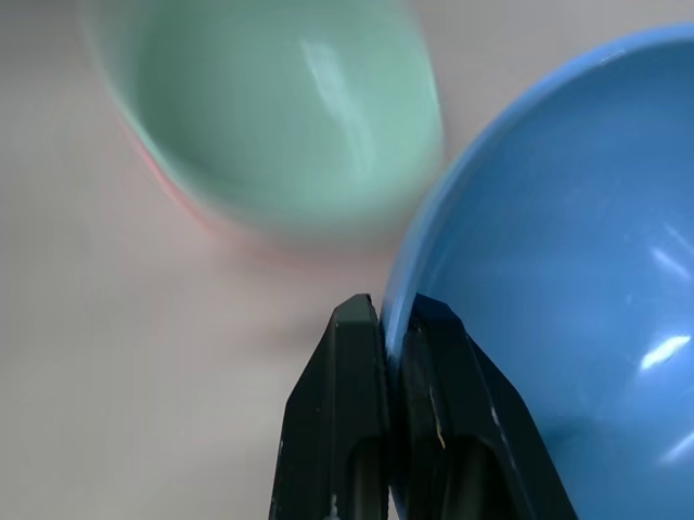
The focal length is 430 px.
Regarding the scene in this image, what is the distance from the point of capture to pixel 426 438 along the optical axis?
0.061m

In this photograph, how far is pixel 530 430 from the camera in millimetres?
62

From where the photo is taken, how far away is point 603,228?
0.123 m

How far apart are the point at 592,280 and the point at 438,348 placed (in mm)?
82

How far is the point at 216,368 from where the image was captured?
196mm

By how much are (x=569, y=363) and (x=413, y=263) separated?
0.260 feet

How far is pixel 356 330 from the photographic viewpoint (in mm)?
72

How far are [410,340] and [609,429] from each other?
99 millimetres

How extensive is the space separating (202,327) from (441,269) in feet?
0.437

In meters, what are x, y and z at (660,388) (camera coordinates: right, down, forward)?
(0.100, 0.040, 0.132)

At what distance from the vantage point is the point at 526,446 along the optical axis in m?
0.060

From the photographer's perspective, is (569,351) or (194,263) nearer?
(569,351)

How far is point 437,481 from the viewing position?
0.061 metres

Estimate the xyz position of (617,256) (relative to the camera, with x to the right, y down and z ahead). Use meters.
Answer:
(0.083, -0.001, 0.127)

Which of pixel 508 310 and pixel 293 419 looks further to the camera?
pixel 508 310

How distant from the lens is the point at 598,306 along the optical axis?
0.128 metres

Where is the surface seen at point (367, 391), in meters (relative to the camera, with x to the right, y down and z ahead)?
(0.004, 0.019, 0.063)

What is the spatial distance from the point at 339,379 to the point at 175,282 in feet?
0.518

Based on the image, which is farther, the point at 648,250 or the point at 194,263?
the point at 194,263

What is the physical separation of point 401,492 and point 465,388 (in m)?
0.020

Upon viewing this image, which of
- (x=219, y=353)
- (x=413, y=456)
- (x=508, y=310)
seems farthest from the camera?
(x=219, y=353)

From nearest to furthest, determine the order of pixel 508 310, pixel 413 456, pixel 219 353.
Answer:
pixel 413 456 → pixel 508 310 → pixel 219 353

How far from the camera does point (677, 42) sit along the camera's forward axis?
75 mm
